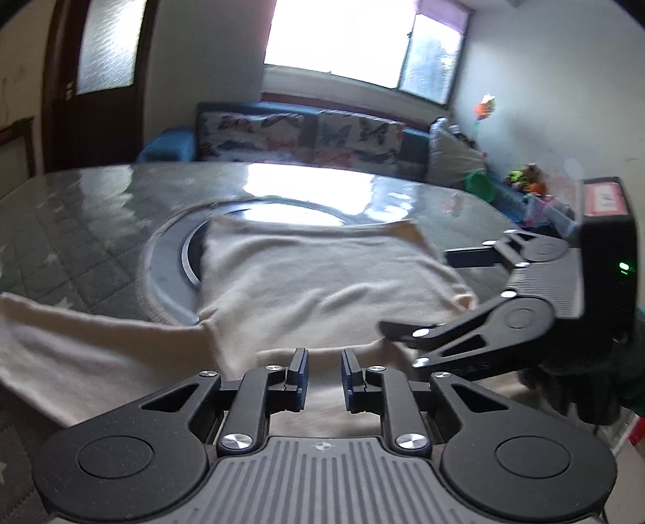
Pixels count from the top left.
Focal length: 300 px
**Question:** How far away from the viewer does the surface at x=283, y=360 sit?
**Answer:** 187 millimetres

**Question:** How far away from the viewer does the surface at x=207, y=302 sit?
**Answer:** 241 millimetres

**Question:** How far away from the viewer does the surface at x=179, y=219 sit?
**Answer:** 351 millimetres

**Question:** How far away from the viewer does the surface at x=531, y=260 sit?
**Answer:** 188 millimetres

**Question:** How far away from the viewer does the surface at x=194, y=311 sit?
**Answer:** 236 millimetres

